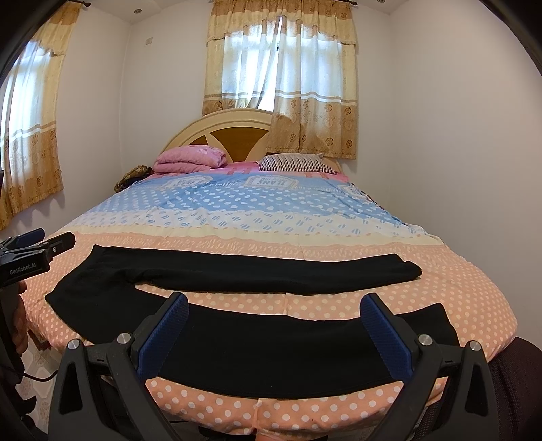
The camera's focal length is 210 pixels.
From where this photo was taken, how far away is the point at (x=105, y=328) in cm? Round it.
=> 25
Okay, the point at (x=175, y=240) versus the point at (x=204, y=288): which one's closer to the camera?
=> point at (x=204, y=288)
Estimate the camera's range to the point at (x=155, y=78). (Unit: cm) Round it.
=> 147
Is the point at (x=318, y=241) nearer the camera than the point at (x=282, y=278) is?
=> No
